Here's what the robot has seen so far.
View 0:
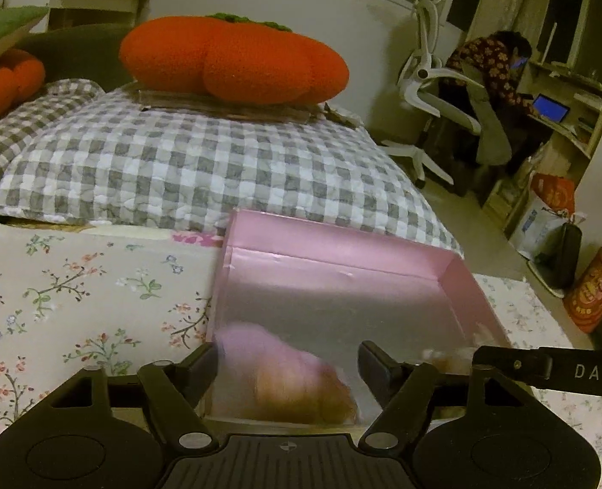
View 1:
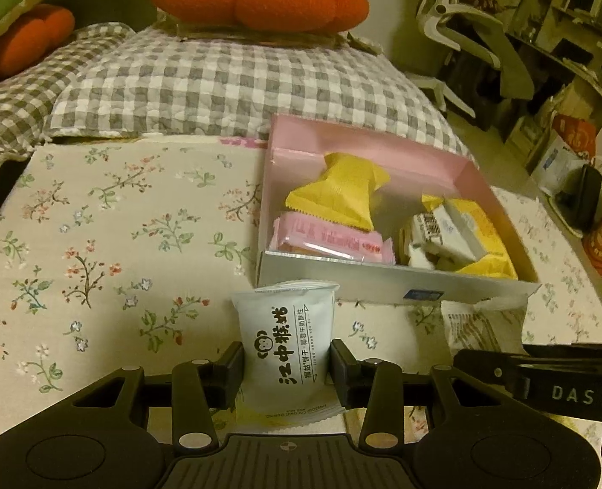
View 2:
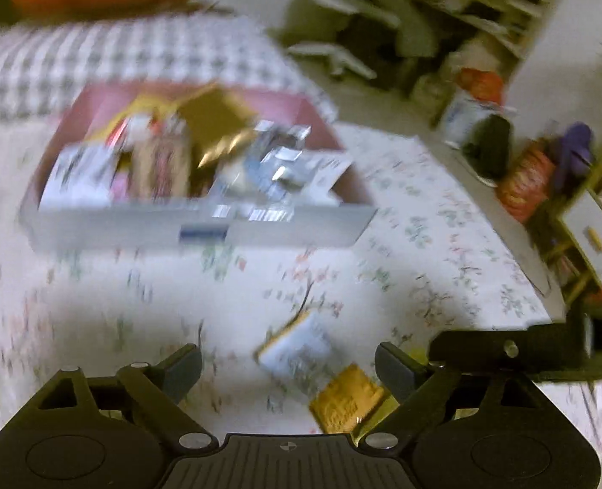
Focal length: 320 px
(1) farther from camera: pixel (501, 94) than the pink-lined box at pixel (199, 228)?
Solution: yes
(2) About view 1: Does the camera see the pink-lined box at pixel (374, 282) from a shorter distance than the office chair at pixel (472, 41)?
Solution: yes
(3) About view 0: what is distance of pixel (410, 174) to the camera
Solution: 1750 millimetres from the camera.
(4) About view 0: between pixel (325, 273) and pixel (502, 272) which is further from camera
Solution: It's pixel (502, 272).
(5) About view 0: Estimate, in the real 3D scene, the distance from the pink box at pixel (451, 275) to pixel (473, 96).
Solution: Roughly 1538 millimetres.
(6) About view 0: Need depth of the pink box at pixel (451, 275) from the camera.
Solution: Roughly 332 millimetres.
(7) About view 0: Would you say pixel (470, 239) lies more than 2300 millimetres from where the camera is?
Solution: no
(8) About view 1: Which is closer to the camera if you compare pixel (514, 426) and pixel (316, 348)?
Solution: Pixel (514, 426) is in front.
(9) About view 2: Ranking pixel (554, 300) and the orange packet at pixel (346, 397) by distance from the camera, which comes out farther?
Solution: It's pixel (554, 300).
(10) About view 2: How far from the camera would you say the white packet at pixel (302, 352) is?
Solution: Roughly 187 millimetres.
